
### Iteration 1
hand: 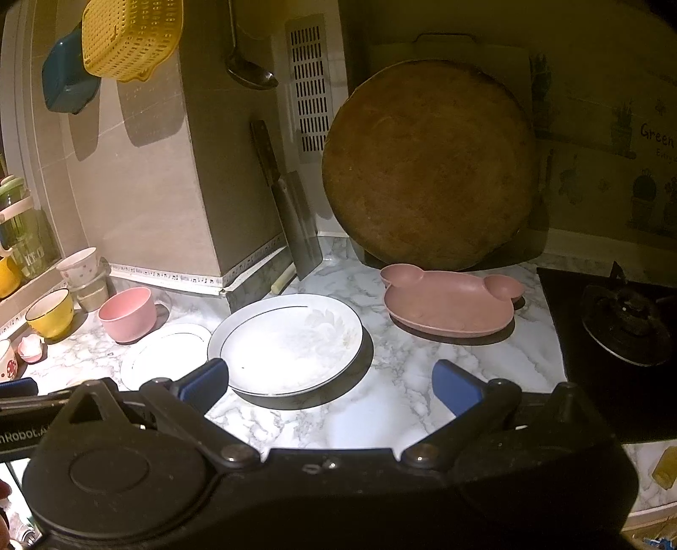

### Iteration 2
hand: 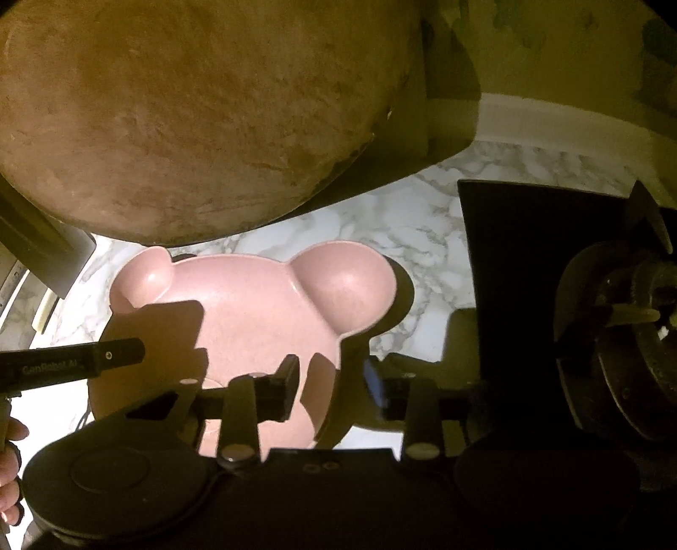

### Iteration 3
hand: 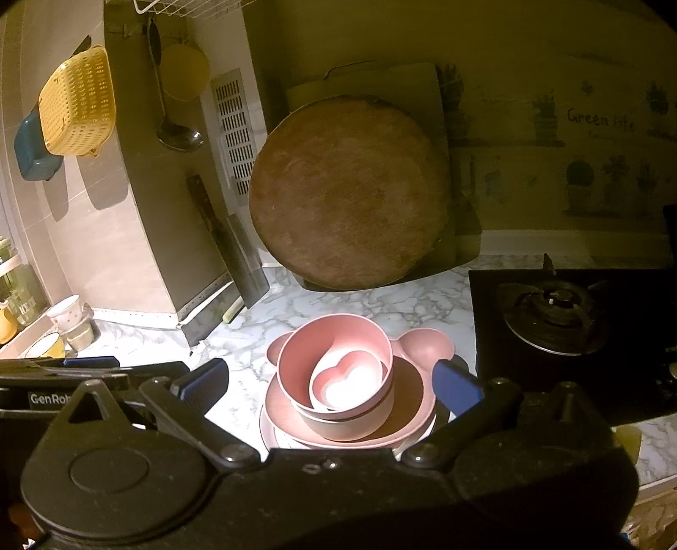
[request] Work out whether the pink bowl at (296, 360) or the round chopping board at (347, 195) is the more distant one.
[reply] round chopping board
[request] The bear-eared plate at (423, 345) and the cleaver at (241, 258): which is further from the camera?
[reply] cleaver
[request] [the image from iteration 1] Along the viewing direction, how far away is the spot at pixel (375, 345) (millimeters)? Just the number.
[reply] 414
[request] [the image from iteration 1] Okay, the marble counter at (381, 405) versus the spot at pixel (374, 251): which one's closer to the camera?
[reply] marble counter at (381, 405)
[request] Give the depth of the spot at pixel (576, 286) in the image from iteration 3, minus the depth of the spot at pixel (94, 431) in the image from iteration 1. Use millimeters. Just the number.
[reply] 357
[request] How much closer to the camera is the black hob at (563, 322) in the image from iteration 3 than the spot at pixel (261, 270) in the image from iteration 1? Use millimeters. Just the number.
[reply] 170
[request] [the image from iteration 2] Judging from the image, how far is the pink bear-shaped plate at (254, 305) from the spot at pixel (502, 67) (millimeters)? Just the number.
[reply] 331
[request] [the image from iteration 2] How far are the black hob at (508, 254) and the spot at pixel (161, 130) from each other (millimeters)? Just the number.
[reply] 270
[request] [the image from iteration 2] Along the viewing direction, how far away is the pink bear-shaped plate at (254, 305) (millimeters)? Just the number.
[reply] 204
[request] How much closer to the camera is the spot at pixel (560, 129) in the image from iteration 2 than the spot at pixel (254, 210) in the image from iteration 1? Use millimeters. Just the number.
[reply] 259
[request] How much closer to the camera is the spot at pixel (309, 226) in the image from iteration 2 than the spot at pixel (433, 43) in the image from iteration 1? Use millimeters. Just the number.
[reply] 177
